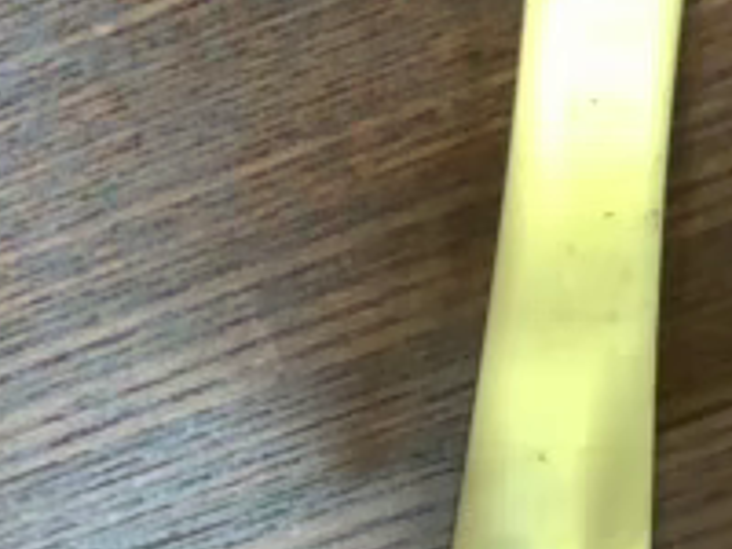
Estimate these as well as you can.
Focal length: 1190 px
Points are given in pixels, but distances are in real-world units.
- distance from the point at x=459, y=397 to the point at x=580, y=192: 0.02 meters
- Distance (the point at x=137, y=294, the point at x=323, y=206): 0.02 meters
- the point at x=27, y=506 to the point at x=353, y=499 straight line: 0.03 meters
